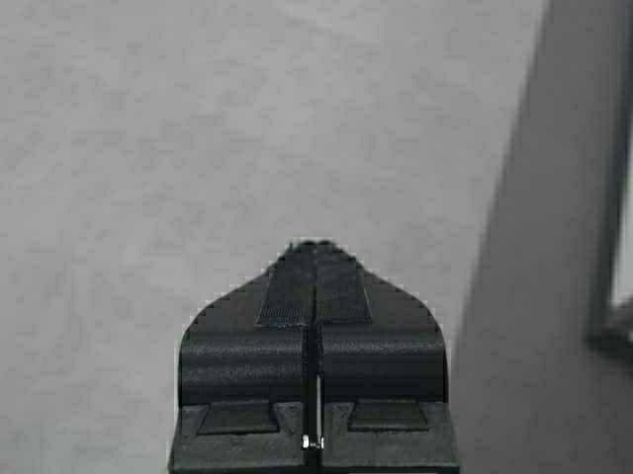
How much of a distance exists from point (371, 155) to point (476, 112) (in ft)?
0.747

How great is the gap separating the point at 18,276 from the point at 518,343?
0.687 metres

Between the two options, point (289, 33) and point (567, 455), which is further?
point (289, 33)

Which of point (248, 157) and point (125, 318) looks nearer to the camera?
point (125, 318)

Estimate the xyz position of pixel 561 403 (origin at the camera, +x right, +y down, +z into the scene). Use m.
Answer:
(0.308, 0.260, 0.901)

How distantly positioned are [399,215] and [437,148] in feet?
0.500

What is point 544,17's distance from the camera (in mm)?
1239

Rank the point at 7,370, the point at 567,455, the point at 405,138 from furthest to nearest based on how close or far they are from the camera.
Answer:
the point at 405,138 → the point at 567,455 → the point at 7,370

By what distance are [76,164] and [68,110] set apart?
0.309ft

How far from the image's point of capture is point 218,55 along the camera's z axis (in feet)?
3.378

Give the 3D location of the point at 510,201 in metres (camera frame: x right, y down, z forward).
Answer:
(0.272, -0.032, 1.037)

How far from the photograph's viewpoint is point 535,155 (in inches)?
42.97

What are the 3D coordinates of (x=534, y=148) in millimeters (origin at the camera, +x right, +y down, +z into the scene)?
(329, -127, 1100)

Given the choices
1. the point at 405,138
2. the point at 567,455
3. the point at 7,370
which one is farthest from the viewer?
the point at 405,138

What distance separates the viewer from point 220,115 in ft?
3.210

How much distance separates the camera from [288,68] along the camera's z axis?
1.050 metres

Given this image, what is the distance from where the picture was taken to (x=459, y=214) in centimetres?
100.2

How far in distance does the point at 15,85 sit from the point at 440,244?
66.9cm

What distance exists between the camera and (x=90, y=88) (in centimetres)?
94.7

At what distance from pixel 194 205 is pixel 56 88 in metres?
0.277

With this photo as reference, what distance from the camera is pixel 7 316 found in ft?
2.545

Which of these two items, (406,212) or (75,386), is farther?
(406,212)

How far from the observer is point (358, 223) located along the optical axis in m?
0.949
